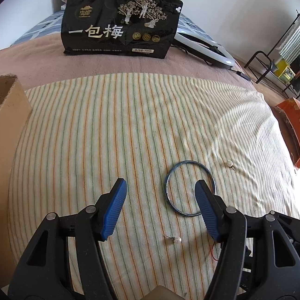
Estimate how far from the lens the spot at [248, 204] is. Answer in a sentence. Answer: The camera is 17.4 centimeters from the spot at [248, 204].
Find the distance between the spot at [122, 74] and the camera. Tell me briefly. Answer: Approximately 21.1 centimeters.
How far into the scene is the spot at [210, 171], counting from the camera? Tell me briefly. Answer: Maybe 18.0 centimeters.
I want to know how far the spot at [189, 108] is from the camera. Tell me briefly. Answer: Looks like 21.6 centimeters.
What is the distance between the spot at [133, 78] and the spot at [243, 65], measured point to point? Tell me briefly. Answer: Estimated: 202.6 centimeters.
